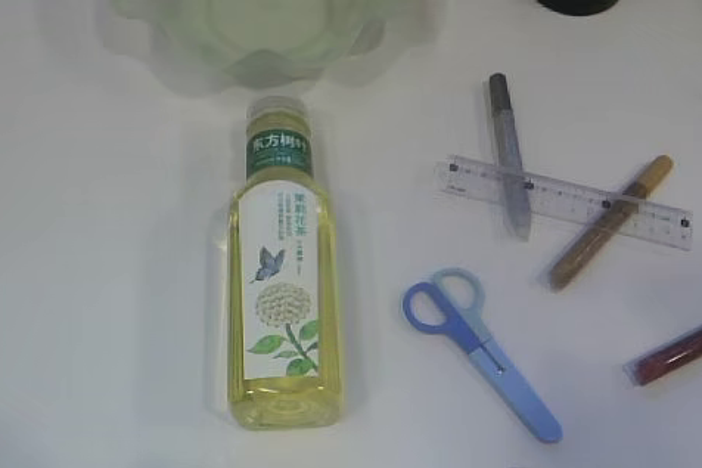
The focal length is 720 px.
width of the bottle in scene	0.061 m.
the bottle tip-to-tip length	0.196 m.
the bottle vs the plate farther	The plate.
